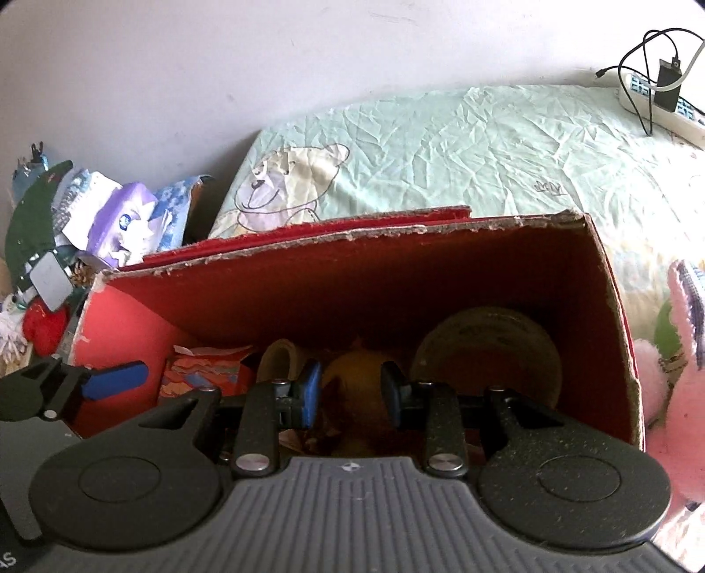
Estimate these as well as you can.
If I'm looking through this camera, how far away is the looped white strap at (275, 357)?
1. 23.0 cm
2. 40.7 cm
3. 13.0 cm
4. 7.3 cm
1. 23.0 cm
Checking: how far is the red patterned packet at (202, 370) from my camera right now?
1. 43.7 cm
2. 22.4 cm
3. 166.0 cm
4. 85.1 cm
2. 22.4 cm
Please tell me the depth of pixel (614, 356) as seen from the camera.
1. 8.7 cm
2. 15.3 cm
1. 8.7 cm
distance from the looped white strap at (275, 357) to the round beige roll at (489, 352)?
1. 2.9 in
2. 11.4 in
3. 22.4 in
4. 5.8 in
4. 5.8 in
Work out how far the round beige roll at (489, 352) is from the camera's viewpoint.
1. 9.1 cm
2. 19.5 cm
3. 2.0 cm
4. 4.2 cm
2. 19.5 cm
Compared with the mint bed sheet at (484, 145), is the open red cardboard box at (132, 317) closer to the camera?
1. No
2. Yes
2. Yes
